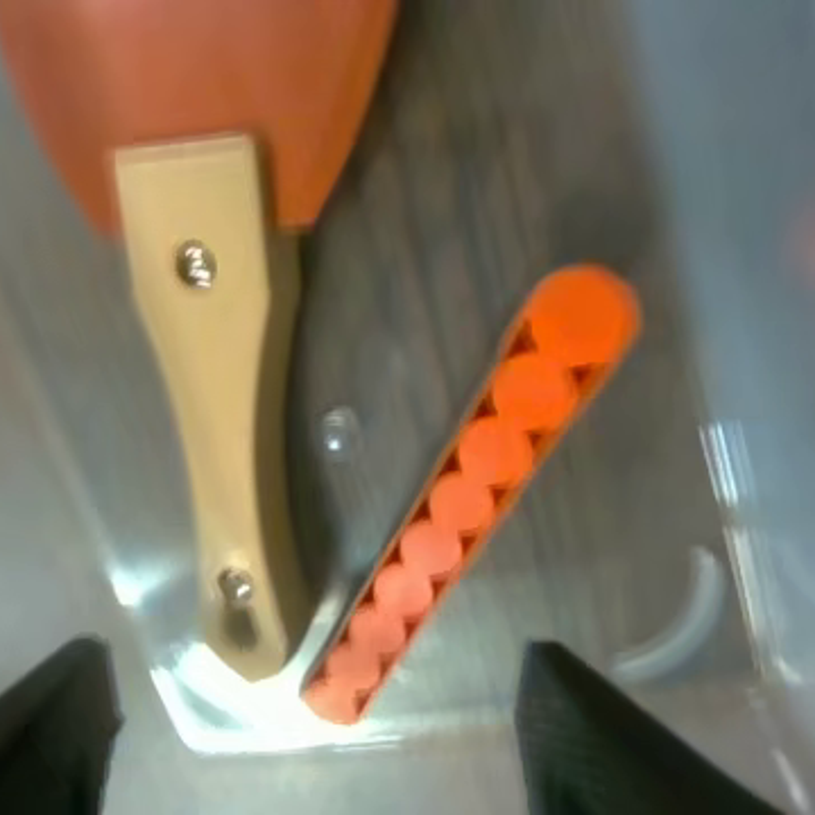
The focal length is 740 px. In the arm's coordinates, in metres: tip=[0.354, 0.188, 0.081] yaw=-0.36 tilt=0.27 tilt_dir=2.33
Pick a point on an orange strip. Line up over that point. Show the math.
Orange strip: pixel (474, 490)
Going straight down, the gripper lands at: (399, 442)
Error right in the picture ≈ 0.019 m
Error up in the picture ≈ 0.001 m
Picture right, in the arm's axes = (cos(yaw), sin(yaw)) = (cos(-0.36), sin(-0.36)) = (0.936, -0.352)
Picture up, in the arm's axes = (-sin(yaw), cos(yaw)) = (0.352, 0.936)
Move = error right × picture right + error up × picture up = 0.019 × (0.936, -0.352) + 0.001 × (0.352, 0.936) = (0.018, -0.006) m
New position = tip + move = (0.354, 0.188) + (0.018, -0.006) = (0.372, 0.182) m
Length of the move = √(0.018² + (-0.006)²) = 0.019 m
Lined up before the move (within 0.02 m)? 0.019 < 0.02, so yes
